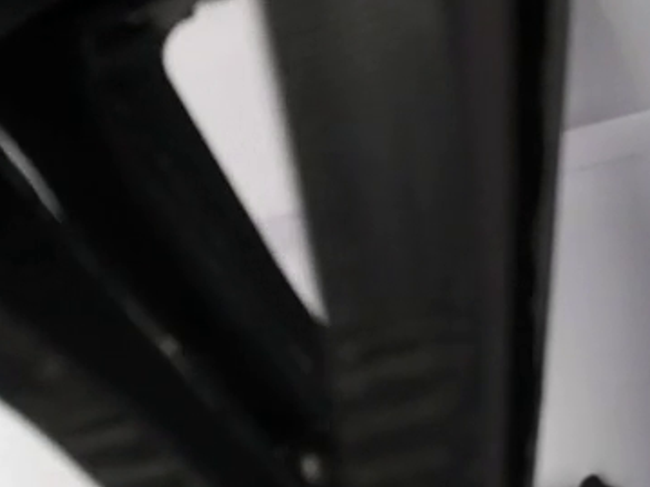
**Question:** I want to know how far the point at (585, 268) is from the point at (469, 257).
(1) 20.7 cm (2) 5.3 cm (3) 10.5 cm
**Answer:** 1

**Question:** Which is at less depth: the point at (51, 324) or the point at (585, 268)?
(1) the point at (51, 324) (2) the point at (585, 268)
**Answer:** 1

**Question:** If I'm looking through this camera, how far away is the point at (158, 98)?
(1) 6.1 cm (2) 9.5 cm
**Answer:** 2

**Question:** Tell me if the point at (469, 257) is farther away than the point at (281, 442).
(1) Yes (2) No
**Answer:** 2

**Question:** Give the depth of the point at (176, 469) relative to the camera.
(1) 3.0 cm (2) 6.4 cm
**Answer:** 2

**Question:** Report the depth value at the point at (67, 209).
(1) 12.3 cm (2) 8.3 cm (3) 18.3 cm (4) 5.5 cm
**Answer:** 2

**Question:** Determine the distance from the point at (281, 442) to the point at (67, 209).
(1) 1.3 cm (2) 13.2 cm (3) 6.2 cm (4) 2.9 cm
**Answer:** 4

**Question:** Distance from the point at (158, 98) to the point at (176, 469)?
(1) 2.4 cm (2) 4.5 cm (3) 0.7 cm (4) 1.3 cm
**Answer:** 2

